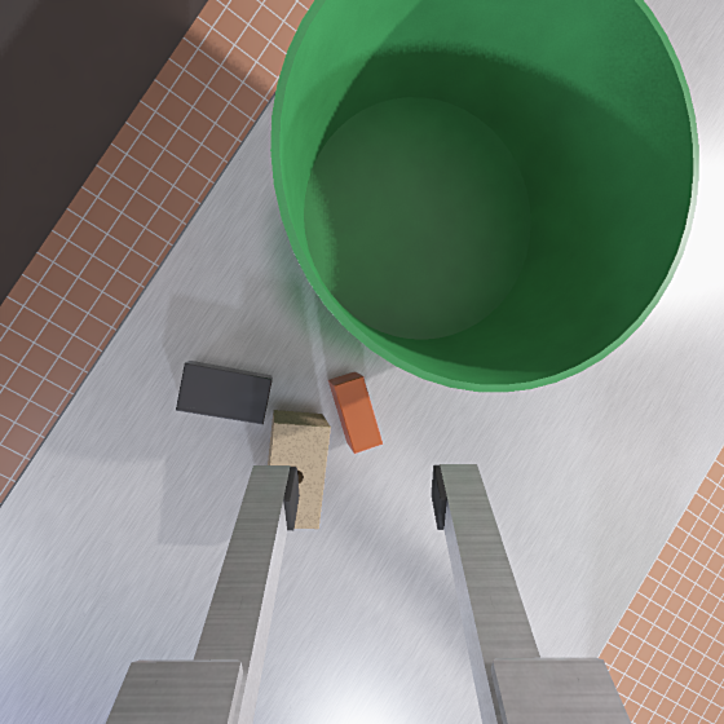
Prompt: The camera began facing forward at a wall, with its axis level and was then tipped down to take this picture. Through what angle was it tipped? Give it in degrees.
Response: Approx. 78 degrees

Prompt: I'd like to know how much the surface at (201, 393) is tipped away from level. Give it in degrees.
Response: Approx. 0 degrees

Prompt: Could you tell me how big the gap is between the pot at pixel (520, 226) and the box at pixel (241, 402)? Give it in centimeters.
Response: Approx. 6.6 cm

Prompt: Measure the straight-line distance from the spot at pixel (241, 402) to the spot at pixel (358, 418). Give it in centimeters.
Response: Approx. 8.4 cm

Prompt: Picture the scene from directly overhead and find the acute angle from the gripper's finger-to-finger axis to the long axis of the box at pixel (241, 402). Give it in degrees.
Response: Approx. 12 degrees

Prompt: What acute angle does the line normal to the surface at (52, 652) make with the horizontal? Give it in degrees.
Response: Approx. 90 degrees

